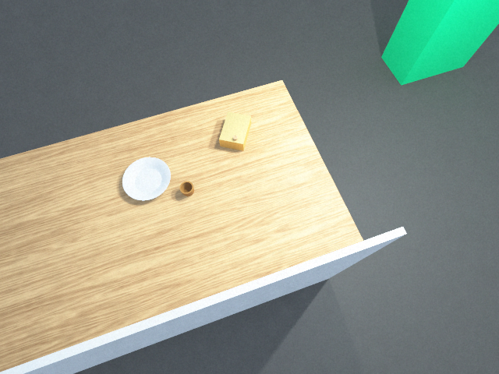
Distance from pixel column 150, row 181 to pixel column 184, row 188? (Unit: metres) Approximately 0.130 m.
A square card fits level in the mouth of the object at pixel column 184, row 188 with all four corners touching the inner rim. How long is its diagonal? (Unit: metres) Approximately 0.039 m.
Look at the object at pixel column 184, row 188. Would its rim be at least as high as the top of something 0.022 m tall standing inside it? Yes.
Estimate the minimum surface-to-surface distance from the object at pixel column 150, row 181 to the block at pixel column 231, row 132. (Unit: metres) Approximately 0.210 m.
